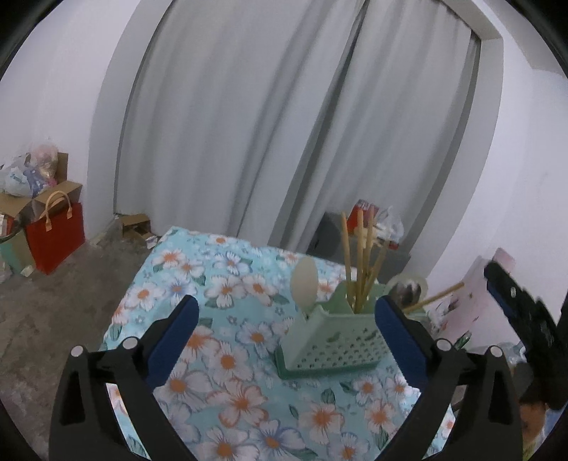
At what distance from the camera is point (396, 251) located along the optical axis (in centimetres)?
119.6

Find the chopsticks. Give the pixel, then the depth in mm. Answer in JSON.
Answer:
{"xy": [360, 262], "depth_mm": 267}

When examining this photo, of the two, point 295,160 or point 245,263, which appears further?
point 295,160

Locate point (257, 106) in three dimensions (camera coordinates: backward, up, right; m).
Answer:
(-0.971, 0.684, -0.139)

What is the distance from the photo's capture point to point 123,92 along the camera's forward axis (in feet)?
2.399

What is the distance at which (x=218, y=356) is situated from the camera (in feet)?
0.773

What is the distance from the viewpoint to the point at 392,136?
1.143 m

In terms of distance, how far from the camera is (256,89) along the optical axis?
0.926 metres

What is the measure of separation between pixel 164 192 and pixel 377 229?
1.309m

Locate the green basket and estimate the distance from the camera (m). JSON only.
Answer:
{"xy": [337, 340], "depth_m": 0.234}

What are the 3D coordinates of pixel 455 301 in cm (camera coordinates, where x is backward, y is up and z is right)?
(-129.2, -49.6, 136.1)

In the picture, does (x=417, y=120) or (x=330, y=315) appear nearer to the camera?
(x=330, y=315)

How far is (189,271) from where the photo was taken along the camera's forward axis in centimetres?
36.5

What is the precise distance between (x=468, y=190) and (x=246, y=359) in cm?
146.7

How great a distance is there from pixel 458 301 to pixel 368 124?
4.747ft

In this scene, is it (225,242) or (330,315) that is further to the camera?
(225,242)

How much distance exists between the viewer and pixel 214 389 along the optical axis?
0.195m

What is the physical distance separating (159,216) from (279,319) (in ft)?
3.855

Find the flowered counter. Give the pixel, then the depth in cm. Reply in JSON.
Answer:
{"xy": [227, 290], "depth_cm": 34.8}

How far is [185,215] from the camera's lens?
3.988 ft
